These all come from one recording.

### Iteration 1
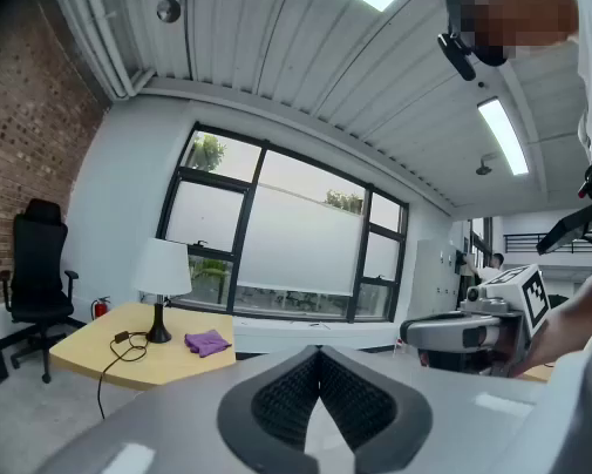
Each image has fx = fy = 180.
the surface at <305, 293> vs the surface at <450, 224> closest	The surface at <305, 293>

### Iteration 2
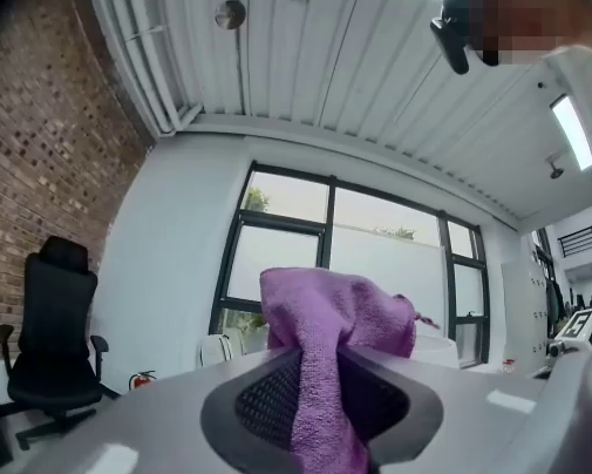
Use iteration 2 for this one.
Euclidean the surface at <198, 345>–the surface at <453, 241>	316 centimetres
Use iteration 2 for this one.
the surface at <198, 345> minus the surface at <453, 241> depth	-88 centimetres
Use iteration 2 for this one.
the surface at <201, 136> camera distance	174 centimetres
